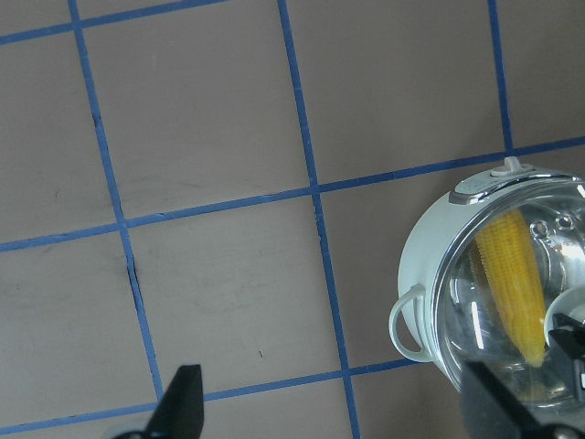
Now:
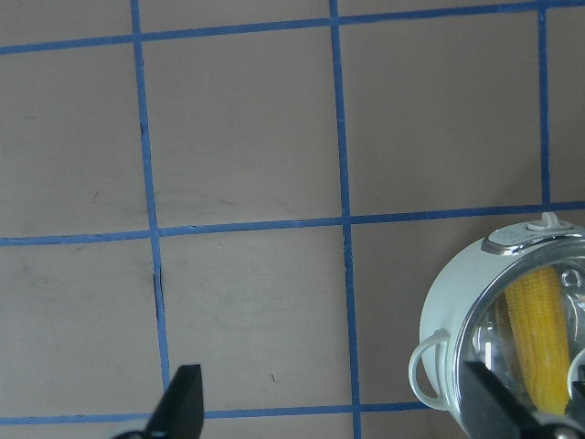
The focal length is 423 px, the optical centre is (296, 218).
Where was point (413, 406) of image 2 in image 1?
[401, 363]
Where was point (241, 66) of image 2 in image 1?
[189, 43]
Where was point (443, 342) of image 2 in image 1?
[420, 296]
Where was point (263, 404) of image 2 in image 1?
[254, 381]
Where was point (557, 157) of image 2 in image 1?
[515, 103]
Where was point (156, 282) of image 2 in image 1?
[131, 274]
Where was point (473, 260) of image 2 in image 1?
[442, 212]
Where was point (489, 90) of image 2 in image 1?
[442, 41]
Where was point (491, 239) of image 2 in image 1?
[457, 190]
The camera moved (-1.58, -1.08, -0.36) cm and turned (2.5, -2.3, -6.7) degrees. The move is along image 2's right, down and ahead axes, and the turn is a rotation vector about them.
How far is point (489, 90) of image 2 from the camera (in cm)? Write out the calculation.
Same point in image 1: (442, 41)
Lens distortion: small
Without the rotation = (442, 41) rotated by (-2.5, 2.3, 6.7) degrees = (477, 79)
Parallax in x = 477 - 489 = -12 px
Pixels from centre = 477 - 296 = 181 px
Depth = (focal length * move right - pixels from centre * move ahead) / parallax = (423 * (-1.58) - 181 * (-0.36)) / (-12) = (-668.34 - (-65.16)) / (-12) = -603.18 / (-12) = 50.3 cm
